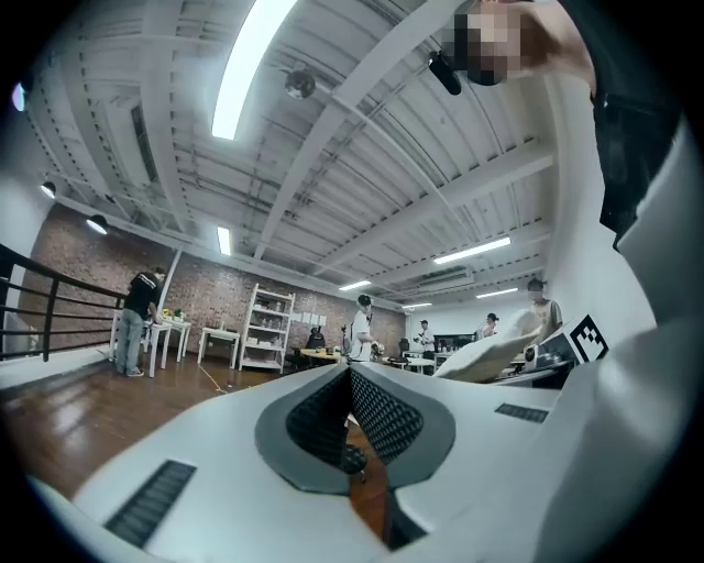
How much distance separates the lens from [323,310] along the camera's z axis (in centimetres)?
528.5

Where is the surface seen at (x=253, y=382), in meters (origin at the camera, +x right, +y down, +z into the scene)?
(-1.805, 1.935, 2.573)

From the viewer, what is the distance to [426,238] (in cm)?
300.2

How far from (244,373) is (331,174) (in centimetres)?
400.6

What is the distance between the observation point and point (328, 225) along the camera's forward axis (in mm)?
2988

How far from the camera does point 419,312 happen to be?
6.410m

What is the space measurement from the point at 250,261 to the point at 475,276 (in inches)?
246.30

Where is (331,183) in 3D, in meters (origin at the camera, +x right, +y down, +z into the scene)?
(-0.244, -1.292, 2.040)

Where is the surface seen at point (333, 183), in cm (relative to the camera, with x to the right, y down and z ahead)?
(-21.4, -128.9, 203.6)

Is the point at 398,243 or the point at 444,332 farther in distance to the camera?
the point at 444,332

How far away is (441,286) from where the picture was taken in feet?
14.749

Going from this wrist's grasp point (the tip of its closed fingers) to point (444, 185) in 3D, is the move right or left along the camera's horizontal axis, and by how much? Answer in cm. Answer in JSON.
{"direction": "right", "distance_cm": 121.6}

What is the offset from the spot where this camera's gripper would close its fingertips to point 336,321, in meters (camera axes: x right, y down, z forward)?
(-0.473, 1.374, 5.365)

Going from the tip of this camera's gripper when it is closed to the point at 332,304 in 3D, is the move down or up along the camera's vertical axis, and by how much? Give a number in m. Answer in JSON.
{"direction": "down", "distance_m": 0.785}

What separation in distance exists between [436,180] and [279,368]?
4967 mm

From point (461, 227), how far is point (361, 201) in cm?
180.9

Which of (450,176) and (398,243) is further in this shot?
(398,243)

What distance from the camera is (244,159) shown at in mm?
1654

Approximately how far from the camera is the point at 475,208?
6.858ft

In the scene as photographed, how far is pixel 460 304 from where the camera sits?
5418 mm

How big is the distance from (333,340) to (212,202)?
16.028 feet

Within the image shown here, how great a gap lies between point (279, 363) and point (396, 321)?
4686mm

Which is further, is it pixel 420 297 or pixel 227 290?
pixel 420 297

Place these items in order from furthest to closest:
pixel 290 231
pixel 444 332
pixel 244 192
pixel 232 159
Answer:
1. pixel 444 332
2. pixel 290 231
3. pixel 244 192
4. pixel 232 159

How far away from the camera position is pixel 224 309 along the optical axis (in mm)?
3537

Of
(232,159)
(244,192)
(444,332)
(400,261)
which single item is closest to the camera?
(232,159)

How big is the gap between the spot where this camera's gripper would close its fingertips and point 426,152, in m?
2.216
